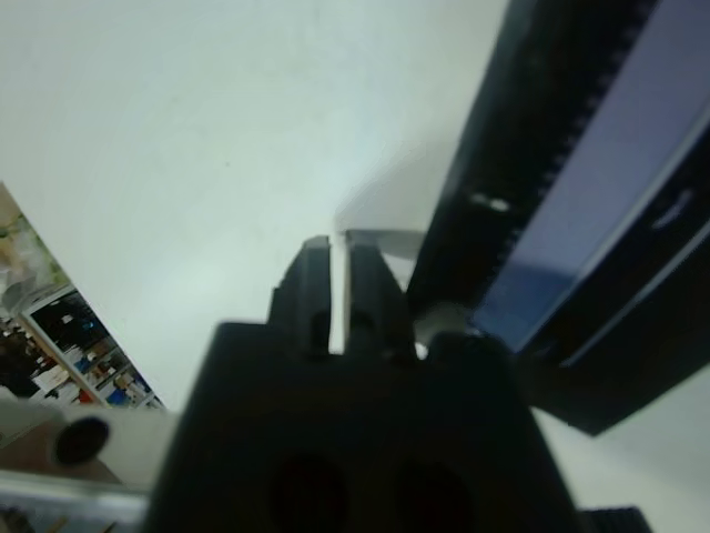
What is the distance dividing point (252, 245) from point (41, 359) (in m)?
3.704

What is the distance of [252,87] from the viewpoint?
10.5cm

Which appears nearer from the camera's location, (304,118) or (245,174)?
(304,118)

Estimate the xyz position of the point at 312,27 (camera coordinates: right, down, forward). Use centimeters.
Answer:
(-0.7, -6.4, 8.6)

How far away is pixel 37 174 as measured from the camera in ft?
0.806

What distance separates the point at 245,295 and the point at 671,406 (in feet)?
0.607

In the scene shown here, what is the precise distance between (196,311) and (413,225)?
195mm

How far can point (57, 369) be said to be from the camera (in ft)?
9.364

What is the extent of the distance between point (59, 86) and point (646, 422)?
0.950 ft

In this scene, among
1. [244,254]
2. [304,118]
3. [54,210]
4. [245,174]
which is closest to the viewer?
[304,118]

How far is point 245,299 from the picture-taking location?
193mm

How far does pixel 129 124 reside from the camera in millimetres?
150

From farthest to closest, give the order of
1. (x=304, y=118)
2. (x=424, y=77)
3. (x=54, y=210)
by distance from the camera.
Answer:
1. (x=54, y=210)
2. (x=304, y=118)
3. (x=424, y=77)

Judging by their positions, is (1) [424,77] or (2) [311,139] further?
(2) [311,139]

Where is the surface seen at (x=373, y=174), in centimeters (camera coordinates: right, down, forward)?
(1.1, -2.9, 10.1)

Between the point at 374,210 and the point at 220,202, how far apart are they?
0.078 metres

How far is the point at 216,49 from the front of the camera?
0.341 feet

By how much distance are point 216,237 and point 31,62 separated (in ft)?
0.435

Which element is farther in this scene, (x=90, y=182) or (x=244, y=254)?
(x=90, y=182)

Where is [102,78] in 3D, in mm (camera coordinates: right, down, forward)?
(-103, -83, 141)

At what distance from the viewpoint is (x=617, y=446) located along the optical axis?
11.9 centimetres

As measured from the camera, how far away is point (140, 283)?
0.270 meters

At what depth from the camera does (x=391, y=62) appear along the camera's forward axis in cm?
8.1
